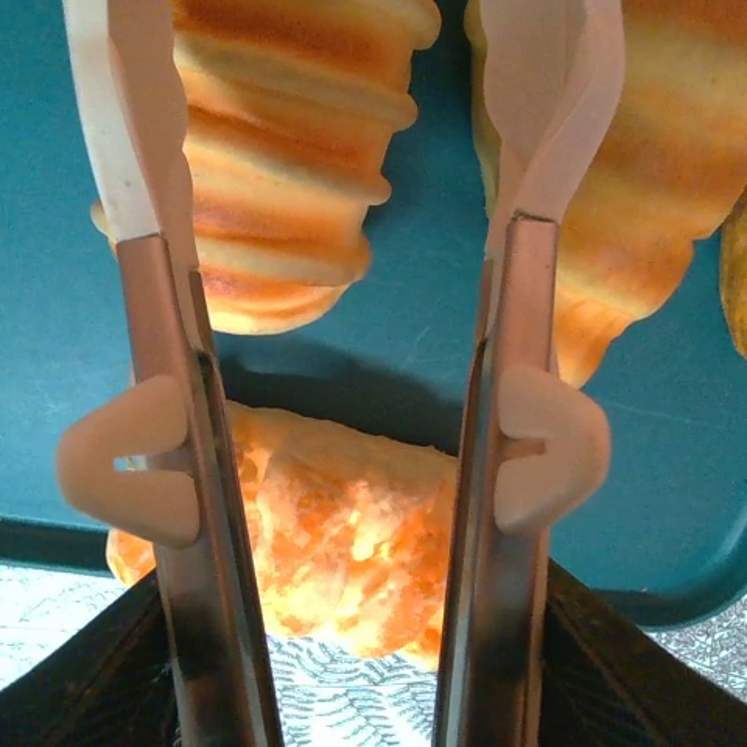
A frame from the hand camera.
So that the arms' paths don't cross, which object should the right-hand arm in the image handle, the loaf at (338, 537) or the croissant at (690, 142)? the croissant
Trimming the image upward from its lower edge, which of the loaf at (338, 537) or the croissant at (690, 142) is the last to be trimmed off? the croissant
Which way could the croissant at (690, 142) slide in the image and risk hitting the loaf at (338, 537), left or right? left
